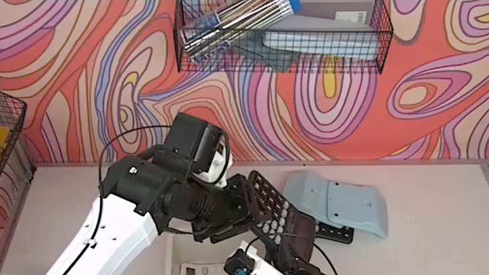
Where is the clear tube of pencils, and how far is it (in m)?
(262, 7), 0.799 m
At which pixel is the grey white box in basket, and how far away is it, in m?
(324, 24), 0.899 m
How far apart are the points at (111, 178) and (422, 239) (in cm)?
77.8
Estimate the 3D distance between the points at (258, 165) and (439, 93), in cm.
45.7
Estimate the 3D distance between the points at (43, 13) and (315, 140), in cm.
65.6
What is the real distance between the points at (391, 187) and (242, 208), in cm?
64.5
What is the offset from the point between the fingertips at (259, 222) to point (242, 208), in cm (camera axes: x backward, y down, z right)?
10.3, -2.1, -2.6
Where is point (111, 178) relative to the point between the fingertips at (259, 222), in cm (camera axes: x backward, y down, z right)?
23.0, -5.4, -16.7
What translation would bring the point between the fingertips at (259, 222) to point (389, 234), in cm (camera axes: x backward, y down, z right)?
-33.4, 3.5, 29.9
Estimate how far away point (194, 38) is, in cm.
82.8
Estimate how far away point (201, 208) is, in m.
0.626
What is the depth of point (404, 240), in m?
1.083
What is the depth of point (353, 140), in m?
1.216
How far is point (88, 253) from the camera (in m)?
0.486
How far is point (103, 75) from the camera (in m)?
1.080
